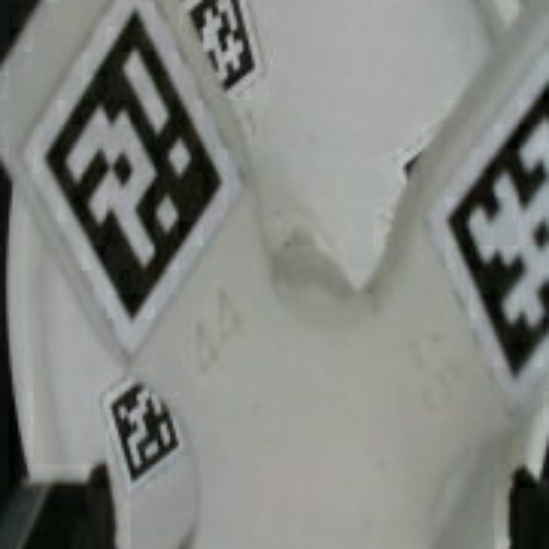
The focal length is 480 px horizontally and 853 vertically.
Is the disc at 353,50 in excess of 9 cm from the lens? yes
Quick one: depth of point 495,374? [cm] Maybe 7.9 cm.
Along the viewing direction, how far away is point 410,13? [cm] 17.9 cm, roughly.
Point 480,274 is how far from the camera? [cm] It's about 7.7 cm away.
